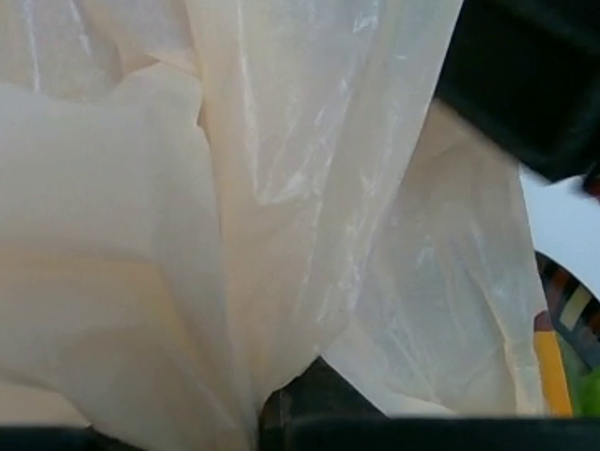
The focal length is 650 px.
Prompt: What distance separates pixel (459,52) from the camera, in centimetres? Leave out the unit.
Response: 14.1

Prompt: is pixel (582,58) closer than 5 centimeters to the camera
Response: No.

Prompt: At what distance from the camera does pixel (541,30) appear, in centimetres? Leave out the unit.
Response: 12.6

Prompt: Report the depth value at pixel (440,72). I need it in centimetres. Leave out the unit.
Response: 14.4

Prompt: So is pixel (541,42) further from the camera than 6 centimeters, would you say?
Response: Yes.

